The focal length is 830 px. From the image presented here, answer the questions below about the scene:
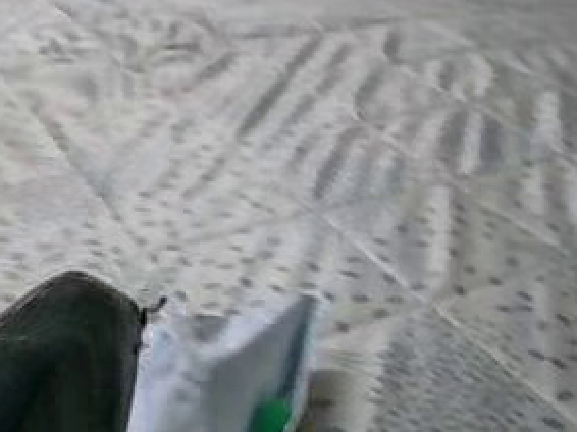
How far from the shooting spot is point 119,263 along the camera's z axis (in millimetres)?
406

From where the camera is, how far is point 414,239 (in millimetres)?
432

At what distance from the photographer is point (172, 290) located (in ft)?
1.273

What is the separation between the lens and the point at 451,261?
41.4 cm

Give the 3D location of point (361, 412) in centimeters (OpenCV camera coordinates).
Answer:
(2.8, 7.6, 31.4)

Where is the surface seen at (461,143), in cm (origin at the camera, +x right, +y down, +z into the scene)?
(11.4, -4.7, 54.2)

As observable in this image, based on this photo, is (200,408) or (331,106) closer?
(200,408)

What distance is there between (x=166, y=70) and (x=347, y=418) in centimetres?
39.5

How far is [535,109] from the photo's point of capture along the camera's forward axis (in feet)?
1.972

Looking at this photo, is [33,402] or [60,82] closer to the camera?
[33,402]

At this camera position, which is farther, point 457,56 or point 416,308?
point 457,56

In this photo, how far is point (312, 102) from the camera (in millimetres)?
595

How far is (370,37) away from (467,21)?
116 mm

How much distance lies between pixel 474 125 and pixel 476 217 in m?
0.132

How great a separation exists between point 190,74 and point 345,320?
0.323 meters

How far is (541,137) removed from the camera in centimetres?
55.7

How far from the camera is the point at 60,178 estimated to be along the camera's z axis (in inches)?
19.05

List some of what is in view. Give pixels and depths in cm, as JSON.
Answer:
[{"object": "crumpled wrapper", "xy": [225, 392], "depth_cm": 28.4}]
